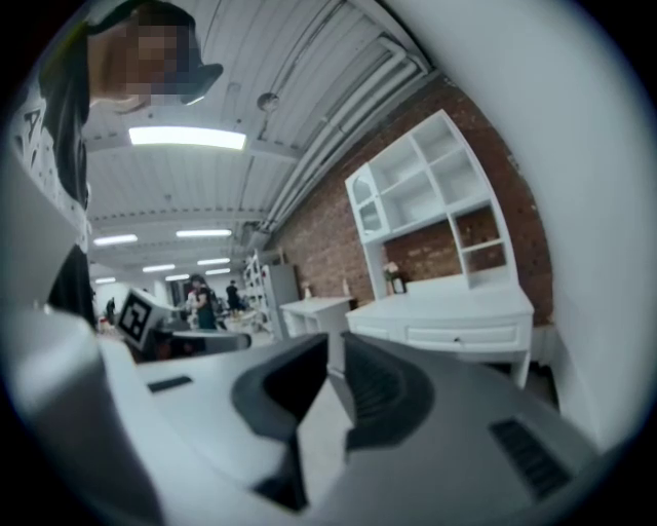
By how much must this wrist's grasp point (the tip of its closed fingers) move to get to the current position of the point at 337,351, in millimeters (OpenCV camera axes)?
(45, 1005, 1462)

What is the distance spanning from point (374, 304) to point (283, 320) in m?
2.237

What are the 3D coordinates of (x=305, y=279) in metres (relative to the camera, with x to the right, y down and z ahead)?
(-0.548, 0.429, 2.915)

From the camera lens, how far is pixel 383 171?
51.54 inches

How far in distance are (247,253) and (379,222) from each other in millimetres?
4762

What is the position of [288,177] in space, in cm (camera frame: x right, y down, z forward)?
(-81.9, -147.2, 256.3)

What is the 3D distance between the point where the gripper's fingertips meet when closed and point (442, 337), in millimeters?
732

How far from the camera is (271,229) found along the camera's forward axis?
143.92 inches

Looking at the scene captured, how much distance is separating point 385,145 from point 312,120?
1.009 m

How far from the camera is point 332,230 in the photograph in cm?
216.5

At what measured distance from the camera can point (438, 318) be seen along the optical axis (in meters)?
0.574

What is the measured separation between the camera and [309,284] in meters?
2.792

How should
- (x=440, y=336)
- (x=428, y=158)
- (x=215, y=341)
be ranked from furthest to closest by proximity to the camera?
1. (x=428, y=158)
2. (x=440, y=336)
3. (x=215, y=341)

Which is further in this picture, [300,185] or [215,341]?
[300,185]

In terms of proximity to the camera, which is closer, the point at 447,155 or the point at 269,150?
the point at 447,155

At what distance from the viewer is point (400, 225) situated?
122.8 cm

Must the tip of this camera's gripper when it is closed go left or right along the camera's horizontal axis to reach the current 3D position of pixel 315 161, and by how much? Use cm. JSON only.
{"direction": "left", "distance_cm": 23.4}

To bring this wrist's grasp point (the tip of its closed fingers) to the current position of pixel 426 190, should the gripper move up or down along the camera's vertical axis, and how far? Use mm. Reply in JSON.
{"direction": "up", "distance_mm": 593}

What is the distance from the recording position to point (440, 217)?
36.20 inches

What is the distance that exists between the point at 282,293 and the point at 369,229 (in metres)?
2.296

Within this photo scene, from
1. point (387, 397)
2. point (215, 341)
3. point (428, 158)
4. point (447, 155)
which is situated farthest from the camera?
point (428, 158)

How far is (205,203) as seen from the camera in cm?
248.4

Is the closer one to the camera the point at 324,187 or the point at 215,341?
the point at 215,341

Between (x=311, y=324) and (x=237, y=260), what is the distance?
13.229ft

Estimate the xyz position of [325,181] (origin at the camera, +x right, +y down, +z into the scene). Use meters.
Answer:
(-0.119, -1.152, 2.173)

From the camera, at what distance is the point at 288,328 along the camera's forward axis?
7.698 ft

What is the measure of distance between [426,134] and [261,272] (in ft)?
11.326
